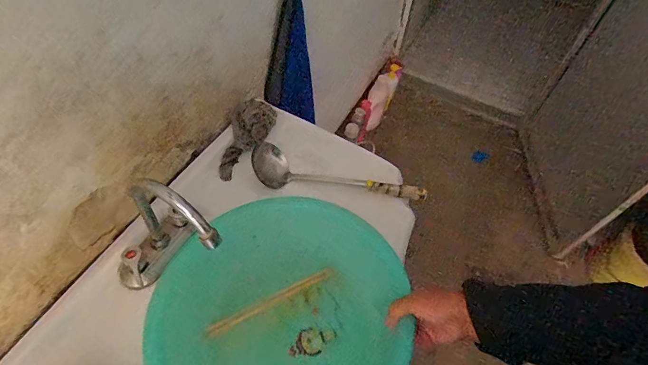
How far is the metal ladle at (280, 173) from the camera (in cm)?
72.7
